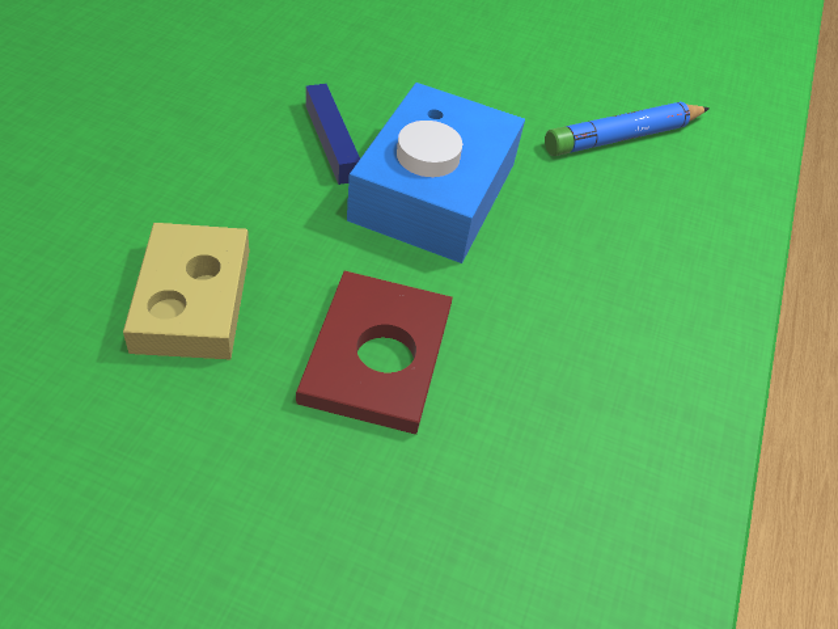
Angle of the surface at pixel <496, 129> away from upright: 90°
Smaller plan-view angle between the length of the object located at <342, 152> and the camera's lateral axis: 71°
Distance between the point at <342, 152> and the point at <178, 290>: 117 mm
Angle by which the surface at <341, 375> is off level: 0°
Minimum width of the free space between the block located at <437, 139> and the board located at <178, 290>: 51 mm
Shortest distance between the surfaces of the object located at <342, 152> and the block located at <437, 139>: 6 mm
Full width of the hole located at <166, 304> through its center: 16 mm
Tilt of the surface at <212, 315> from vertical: 90°
